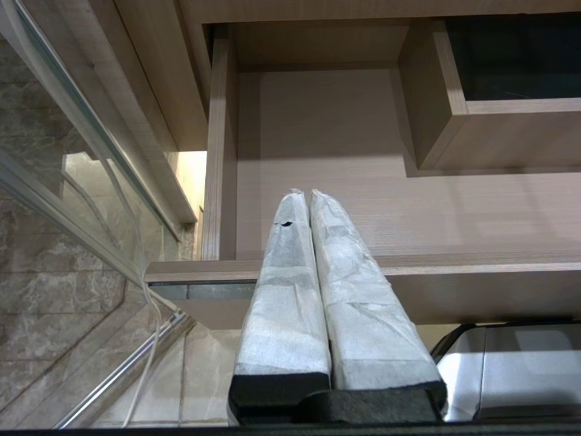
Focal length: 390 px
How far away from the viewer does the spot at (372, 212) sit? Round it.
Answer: 49cm.
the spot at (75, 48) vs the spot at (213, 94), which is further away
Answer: The spot at (213, 94).
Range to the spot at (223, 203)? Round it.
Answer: 38cm.
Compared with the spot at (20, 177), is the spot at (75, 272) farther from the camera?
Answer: Yep.
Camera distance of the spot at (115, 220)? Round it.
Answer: 41cm.
